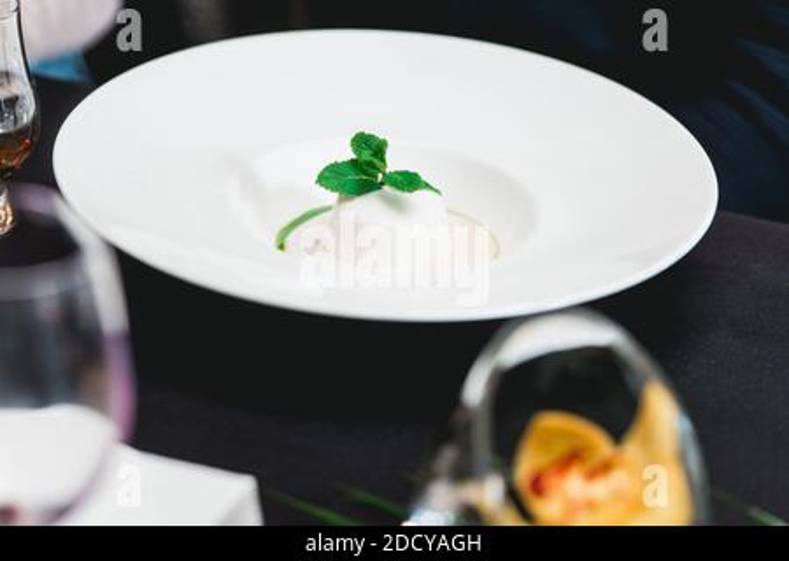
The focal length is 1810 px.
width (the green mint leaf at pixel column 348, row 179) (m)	0.015
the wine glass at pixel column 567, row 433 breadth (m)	0.073
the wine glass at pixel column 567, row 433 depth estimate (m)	0.530
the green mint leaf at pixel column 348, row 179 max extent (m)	0.027
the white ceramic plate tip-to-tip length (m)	0.301
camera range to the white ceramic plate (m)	0.884
